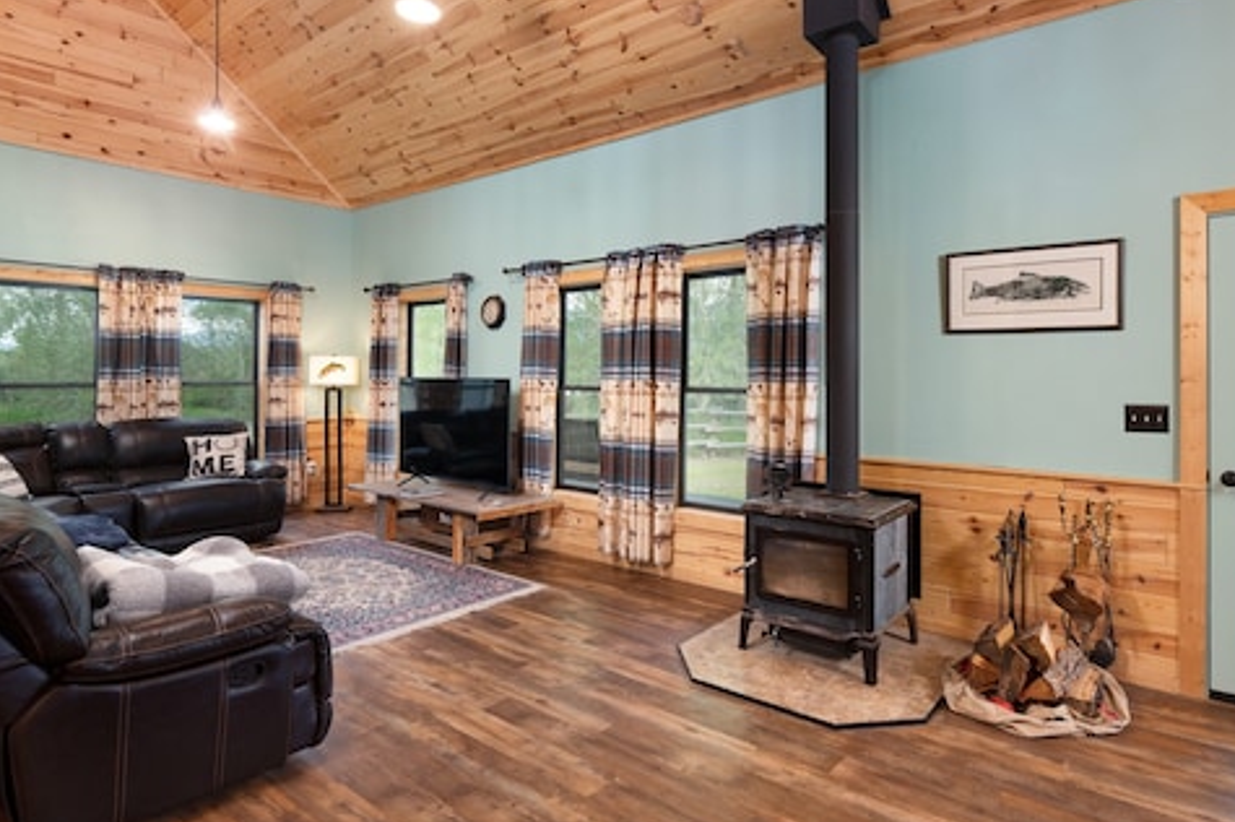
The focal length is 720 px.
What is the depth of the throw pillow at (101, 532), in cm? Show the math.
Endpoints: (61, 526), (130, 535)
Actual size ≈ 35.4 cm
Size in the image = √((130 − 61)² + (535 − 526)²) = 70 px
Distance = focal length × actual size / size in the image = 720 × 35.4 / 70 = 364.1 cm
